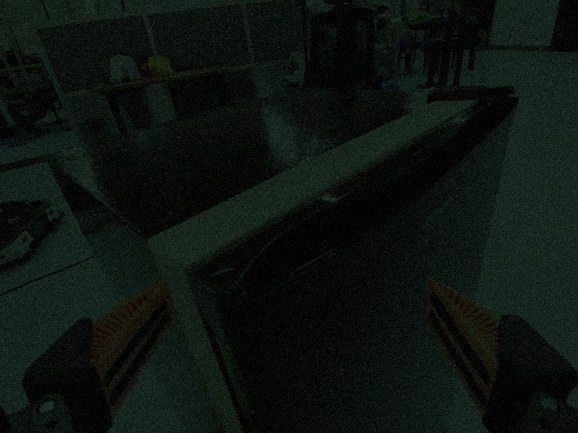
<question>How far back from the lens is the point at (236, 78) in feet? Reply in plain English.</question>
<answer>The point at (236, 78) sits about 9.9 feet away.</answer>
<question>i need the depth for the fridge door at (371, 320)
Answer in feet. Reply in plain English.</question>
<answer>About 0.9 feet from the camera.</answer>
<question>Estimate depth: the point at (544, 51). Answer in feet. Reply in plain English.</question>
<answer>Roughly 19.6 feet from the viewpoint.</answer>
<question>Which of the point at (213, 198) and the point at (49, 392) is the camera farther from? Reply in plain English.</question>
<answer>The point at (213, 198), I'd say.</answer>
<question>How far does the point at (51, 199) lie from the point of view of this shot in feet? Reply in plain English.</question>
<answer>Around 8.1 feet.</answer>
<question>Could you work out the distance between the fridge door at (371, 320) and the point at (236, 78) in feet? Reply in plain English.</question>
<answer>Close to 10.3 feet.</answer>
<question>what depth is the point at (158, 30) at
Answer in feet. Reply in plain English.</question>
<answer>Around 8.4 feet.</answer>
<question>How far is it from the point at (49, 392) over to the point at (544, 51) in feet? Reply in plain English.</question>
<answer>About 27.3 feet.</answer>
